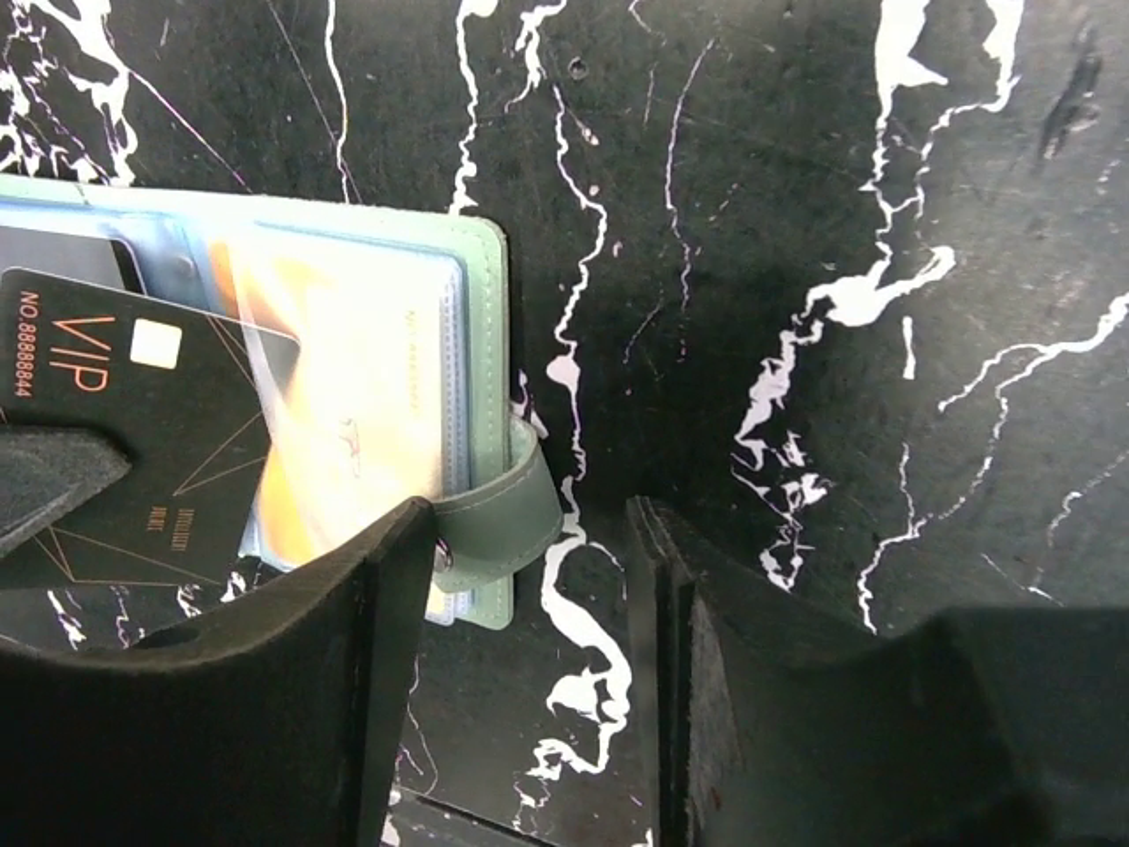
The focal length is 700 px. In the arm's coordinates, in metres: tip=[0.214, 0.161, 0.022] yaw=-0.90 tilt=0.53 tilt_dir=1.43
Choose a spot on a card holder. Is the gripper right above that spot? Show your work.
Card holder: pixel (500, 510)
Spot straight below the gripper: (528, 508)
Offset right in the image ≈ -0.005 m
Offset up in the image ≈ 0.002 m
Image right, in the arm's axes = (cos(yaw), sin(yaw)) = (cos(-0.90), sin(-0.90)) = (0.622, -0.783)
Image up, in the arm's axes = (-sin(yaw), cos(yaw)) = (0.783, 0.622)
Move = offset right × image right + offset up × image up = -0.005 × (0.622, -0.783) + 0.002 × (0.783, 0.622) = (-0.002, 0.005) m
Goal = tip + move = (0.214, 0.161) + (-0.002, 0.005) = (0.212, 0.166) m
Distance to move = √((-0.002)² + 0.005²) = 0.005 m
Lined up (within 0.02 m)? 0.005 < 0.02, so yes
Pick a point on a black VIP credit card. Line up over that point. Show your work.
Black VIP credit card: pixel (127, 366)
Spot straight below the gripper: (528, 508)
Offset right in the image ≈ -0.083 m
Offset up in the image ≈ 0.027 m
Image right, in the arm's axes = (cos(yaw), sin(yaw)) = (cos(-0.90), sin(-0.90)) = (0.622, -0.783)
Image up, in the arm's axes = (-sin(yaw), cos(yaw)) = (0.783, 0.622)
Move = offset right × image right + offset up × image up = -0.083 × (0.622, -0.783) + 0.027 × (0.783, 0.622) = (-0.030, 0.082) m
Goal = tip + move = (0.214, 0.161) + (-0.030, 0.082) = (0.184, 0.243) m
Distance to move = √((-0.030)² + 0.082²) = 0.087 m
Lined up before moving (within 0.02 m)? 0.087 ≥ 0.02, so no
